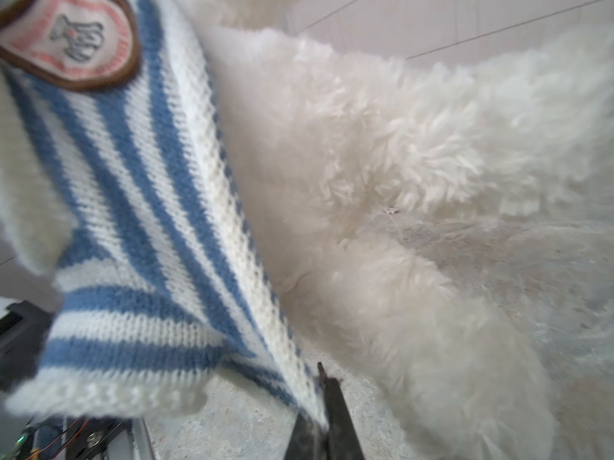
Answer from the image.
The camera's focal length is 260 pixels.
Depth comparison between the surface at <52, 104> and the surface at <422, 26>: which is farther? surface at <422, 26>
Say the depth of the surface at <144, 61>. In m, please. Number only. 0.075
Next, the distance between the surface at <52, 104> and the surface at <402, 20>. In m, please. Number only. 0.676
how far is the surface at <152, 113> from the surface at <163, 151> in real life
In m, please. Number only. 0.010
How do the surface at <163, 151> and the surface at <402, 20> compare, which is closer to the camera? surface at <163, 151>
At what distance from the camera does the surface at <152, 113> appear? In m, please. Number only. 0.074
